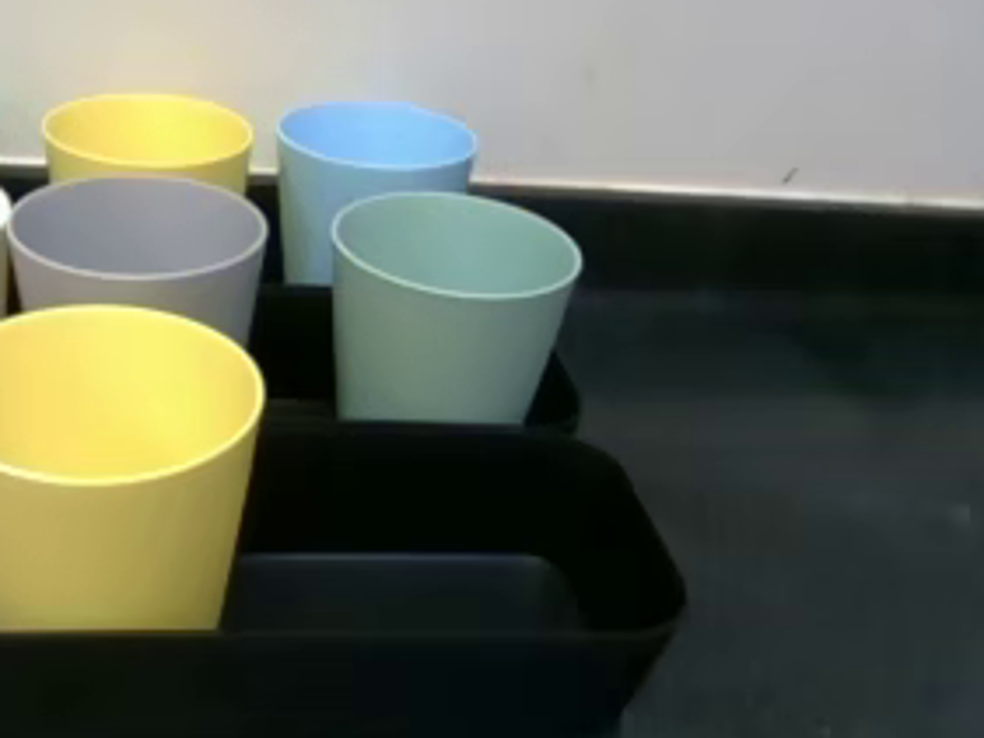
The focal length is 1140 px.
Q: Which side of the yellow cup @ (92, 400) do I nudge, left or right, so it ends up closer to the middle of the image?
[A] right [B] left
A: B
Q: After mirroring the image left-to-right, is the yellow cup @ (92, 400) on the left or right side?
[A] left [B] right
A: B
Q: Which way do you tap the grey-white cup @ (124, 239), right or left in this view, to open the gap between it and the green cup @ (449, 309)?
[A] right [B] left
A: B
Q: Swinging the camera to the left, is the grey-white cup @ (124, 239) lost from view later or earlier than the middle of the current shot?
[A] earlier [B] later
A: B
